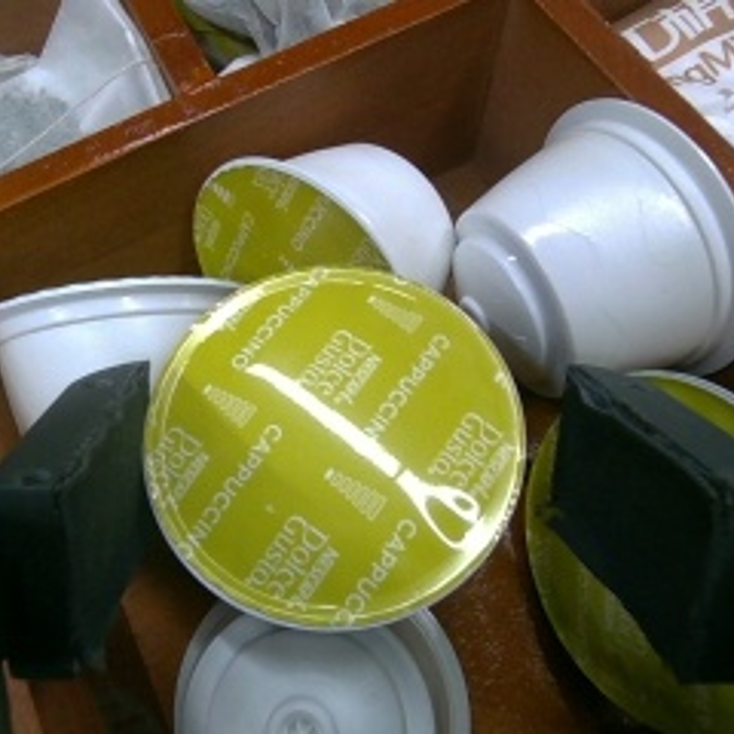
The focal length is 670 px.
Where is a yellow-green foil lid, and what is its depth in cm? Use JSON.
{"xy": [337, 420], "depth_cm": 9.1}
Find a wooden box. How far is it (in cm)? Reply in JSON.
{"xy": [444, 81], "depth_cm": 13.4}
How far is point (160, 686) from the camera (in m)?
0.128
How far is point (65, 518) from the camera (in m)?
0.063
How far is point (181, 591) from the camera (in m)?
0.135
